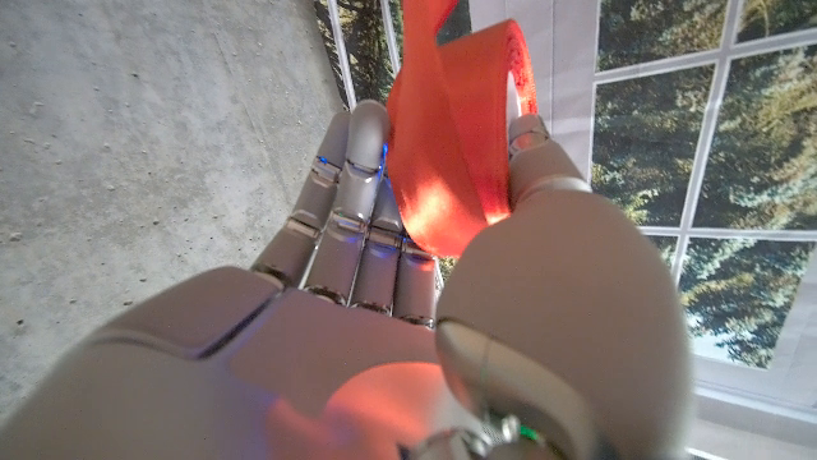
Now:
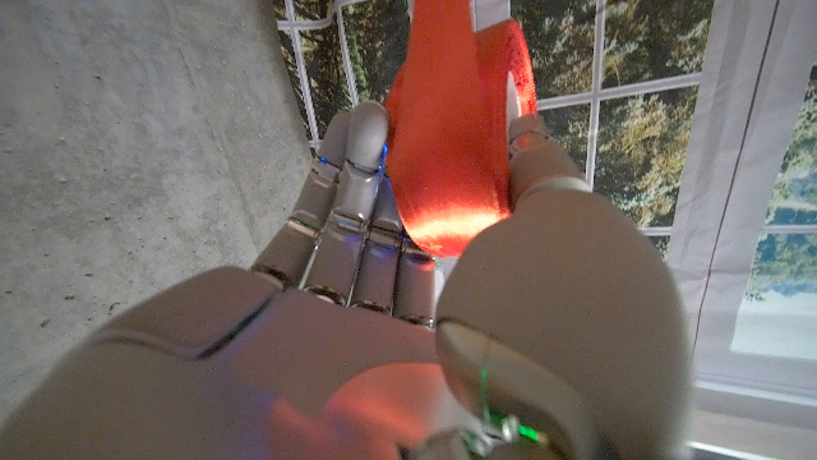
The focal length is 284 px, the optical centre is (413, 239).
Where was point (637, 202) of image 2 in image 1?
[770, 197]
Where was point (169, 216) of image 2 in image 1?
[213, 215]
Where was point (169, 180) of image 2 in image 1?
[211, 178]
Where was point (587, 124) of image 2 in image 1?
[706, 94]
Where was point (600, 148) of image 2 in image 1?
[722, 126]
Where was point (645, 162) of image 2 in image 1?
[793, 144]
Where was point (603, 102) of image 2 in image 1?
[736, 62]
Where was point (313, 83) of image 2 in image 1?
[352, 60]
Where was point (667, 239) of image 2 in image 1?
[809, 246]
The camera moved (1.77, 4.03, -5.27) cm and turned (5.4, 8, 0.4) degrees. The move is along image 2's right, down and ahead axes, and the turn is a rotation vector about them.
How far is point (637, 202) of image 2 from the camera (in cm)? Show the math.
Same point in image 1: (770, 197)
Lens distortion: small
With the camera's turn undone = (770, 197) rotated by (-5.4, -8, -0.4) degrees = (680, 226)
Shift in x = 680 - 637 = 43 px
Pixels from centre = 680 - 413 = 267 px
Depth = (focal length · move right - pixels from centre · move ahead) / shift = (284 · 1.77 - 267 · (-5.27)) / 43 = (502.68 - (-1407.09)) / 43 = 1909.77 / 43 = 44.4 cm
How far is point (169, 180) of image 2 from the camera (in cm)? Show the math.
Same point in image 1: (211, 178)
Lens distortion: small
With the camera's turn undone = (211, 178) rotated by (-5.4, -8, -0.4) degrees = (148, 202)
Shift in y = 202 - 180 = 22 px
Pixels from centre = 202 - 239 = -37 px
Depth = (focal length · move down - pixels from centre · move ahead) / shift = (284 · 4.03 - (-37) · (-5.27)) / 22 = (1144.52 - 194.99) / 22 = 949.53 / 22 = 43.2 cm
